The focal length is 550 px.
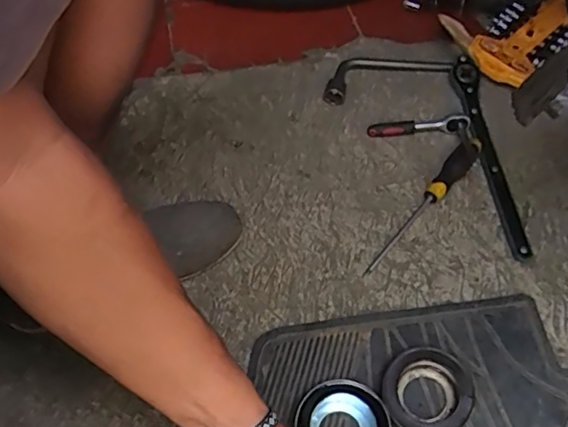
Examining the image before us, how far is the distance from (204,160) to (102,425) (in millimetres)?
365

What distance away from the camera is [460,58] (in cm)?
83.2

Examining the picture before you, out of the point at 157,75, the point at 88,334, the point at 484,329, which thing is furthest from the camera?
the point at 157,75

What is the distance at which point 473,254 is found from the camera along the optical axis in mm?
679

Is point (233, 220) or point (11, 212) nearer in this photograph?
point (11, 212)

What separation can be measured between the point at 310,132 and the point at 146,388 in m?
0.508

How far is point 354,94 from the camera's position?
0.838 meters

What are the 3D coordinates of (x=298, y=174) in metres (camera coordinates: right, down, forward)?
(0.021, -0.054, 0.765)

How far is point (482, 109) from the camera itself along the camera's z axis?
31.71 inches

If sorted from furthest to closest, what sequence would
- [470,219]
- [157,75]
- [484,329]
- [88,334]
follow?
[157,75] > [470,219] > [484,329] > [88,334]

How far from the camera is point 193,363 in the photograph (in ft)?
1.267

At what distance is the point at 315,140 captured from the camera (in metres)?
0.801

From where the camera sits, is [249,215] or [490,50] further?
[490,50]

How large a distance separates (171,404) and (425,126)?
0.551 meters

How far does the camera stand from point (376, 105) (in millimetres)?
827

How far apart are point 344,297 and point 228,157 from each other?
10.45 inches

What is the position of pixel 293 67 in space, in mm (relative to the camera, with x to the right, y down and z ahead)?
(16, -230, 881)

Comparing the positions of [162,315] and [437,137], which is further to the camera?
[437,137]

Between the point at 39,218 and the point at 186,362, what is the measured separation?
13.5cm

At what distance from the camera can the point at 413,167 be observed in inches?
30.12

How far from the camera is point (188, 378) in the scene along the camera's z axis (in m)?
0.387

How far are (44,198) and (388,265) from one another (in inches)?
17.39

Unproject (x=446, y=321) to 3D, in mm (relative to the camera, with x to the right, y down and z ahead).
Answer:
(188, 125, 619)
